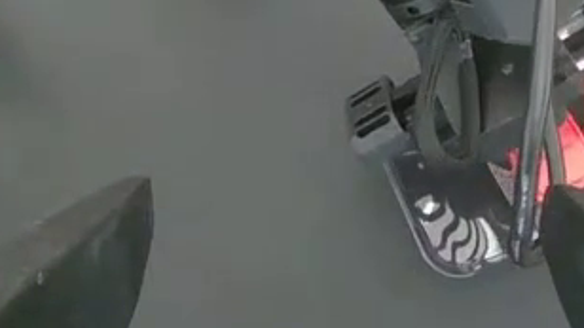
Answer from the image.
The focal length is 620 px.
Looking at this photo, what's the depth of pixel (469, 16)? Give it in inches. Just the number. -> 9.6
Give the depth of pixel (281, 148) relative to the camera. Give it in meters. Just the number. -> 0.516
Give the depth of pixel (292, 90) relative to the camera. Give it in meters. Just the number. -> 0.525
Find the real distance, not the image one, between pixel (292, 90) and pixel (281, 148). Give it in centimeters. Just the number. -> 5.2
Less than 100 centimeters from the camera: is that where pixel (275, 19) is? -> Yes.
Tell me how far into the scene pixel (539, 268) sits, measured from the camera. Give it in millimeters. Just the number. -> 458
